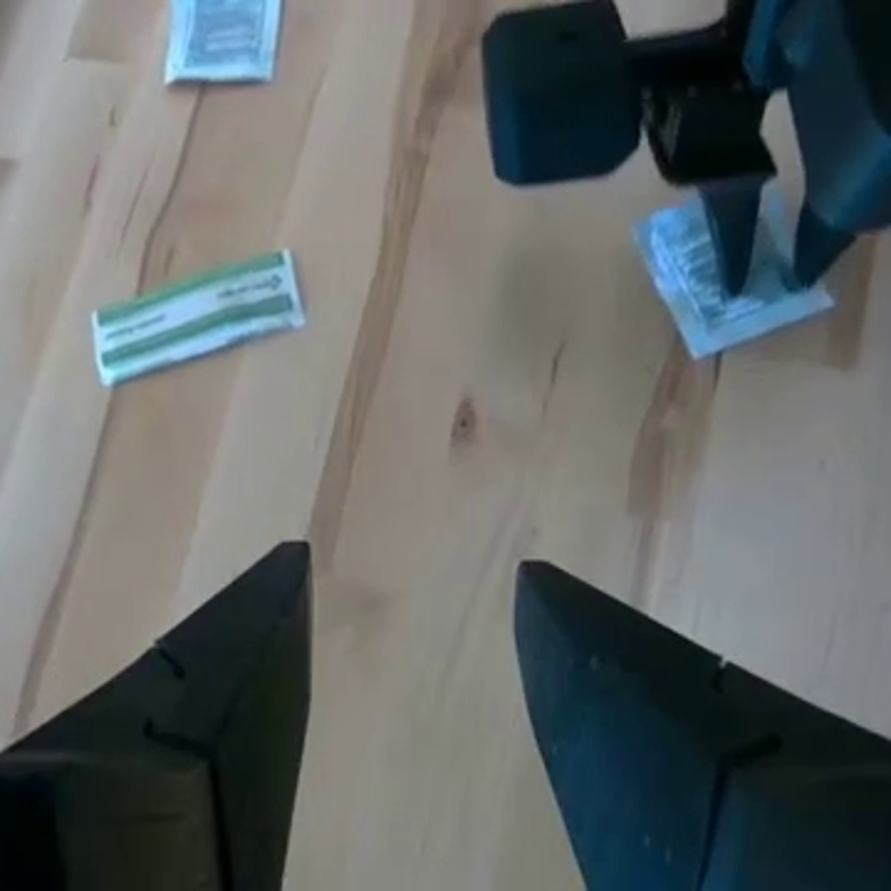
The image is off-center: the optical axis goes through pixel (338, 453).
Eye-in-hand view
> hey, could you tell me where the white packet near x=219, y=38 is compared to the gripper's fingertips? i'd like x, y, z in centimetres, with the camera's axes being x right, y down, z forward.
[-6.4, -20.5, 24.9]
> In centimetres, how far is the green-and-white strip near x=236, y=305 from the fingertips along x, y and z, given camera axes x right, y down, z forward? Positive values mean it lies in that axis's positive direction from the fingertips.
[-5.2, -7.9, 21.6]
